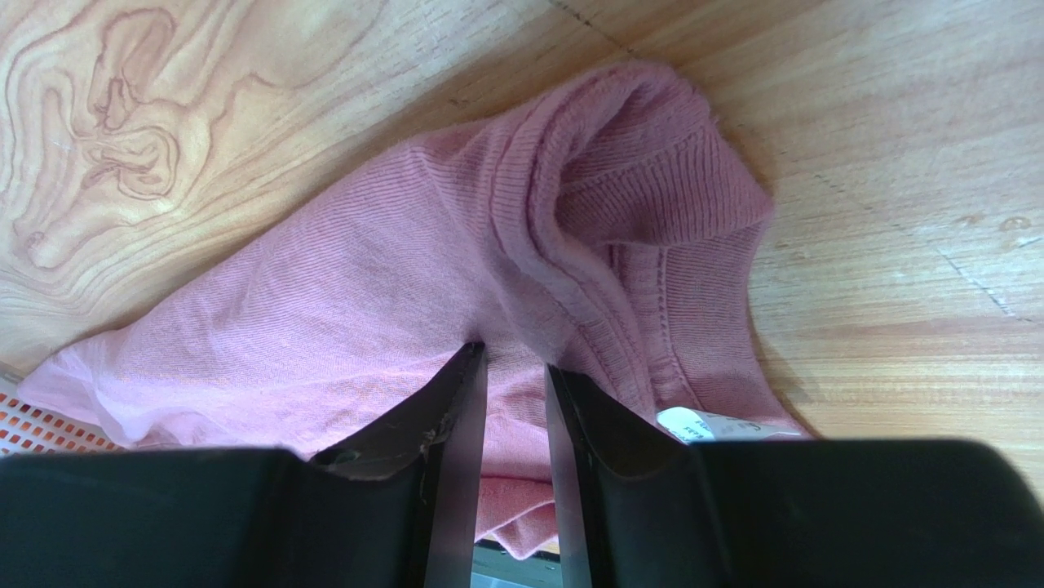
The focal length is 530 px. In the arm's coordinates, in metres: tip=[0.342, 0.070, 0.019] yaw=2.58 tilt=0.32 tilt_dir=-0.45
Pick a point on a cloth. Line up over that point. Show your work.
Cloth: pixel (545, 233)
Where the gripper would land: (512, 353)
Error right in the picture ≈ 0.010 m
Error up in the picture ≈ 0.059 m
Picture right, in the arm's axes = (cos(yaw), sin(yaw)) = (cos(2.58), sin(2.58)) = (-0.846, 0.533)
Picture up, in the arm's axes = (-sin(yaw), cos(yaw)) = (-0.533, -0.846)
Move = error right × picture right + error up × picture up = 0.010 × (-0.846, 0.533) + 0.059 × (-0.533, -0.846) = (-0.040, -0.045) m
New position = tip + move = (0.342, 0.070) + (-0.040, -0.045) = (0.302, 0.025) m
Distance to move = √((-0.040)² + (-0.045)²) = 0.060 m
Lined up before the move (within 0.02 m)? 0.060 ≥ 0.02, so no
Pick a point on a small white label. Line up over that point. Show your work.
Small white label: pixel (694, 425)
Where the gripper would land: (512, 353)
Error right in the picture ≈ 0.054 m
Error up in the picture ≈ -0.009 m
Picture right, in the arm's axes = (cos(yaw), sin(yaw)) = (cos(2.58), sin(2.58)) = (-0.846, 0.533)
Picture up, in the arm's axes = (-sin(yaw), cos(yaw)) = (-0.533, -0.846)
Move = error right × picture right + error up × picture up = 0.054 × (-0.846, 0.533) + (-0.009) × (-0.533, -0.846) = (-0.041, 0.036) m
New position = tip + move = (0.342, 0.070) + (-0.041, 0.036) = (0.301, 0.106) m
Distance to move = √((-0.041)² + 0.036²) = 0.055 m
Lined up before the move (within 0.02 m)? 0.055 ≥ 0.02, so no
